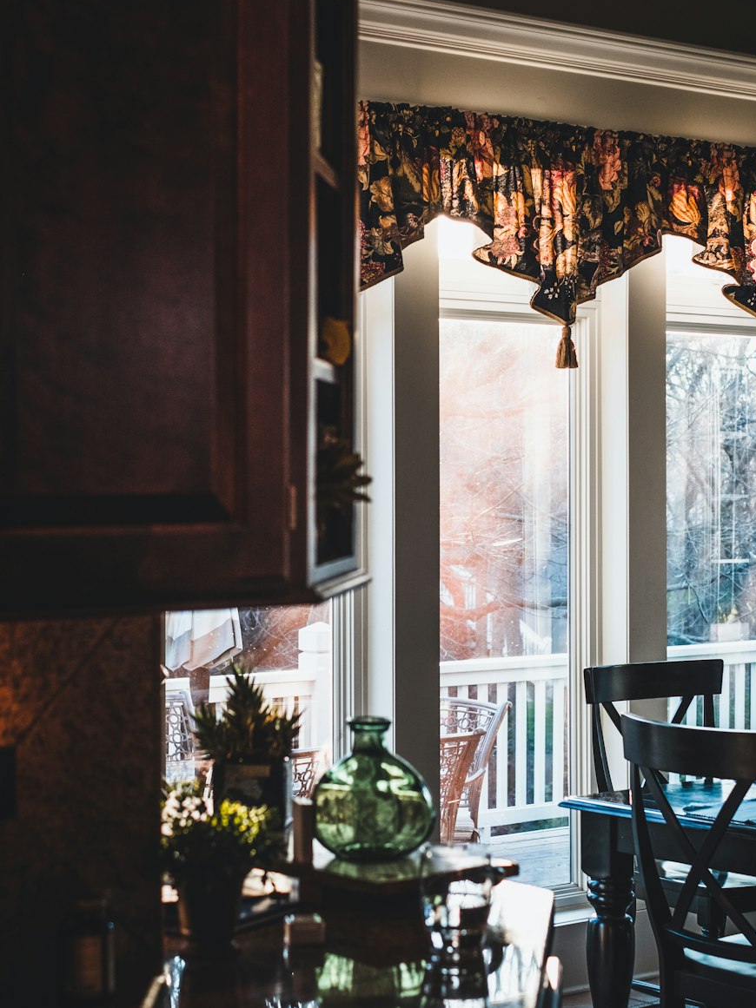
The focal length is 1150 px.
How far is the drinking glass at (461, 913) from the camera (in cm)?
153.8
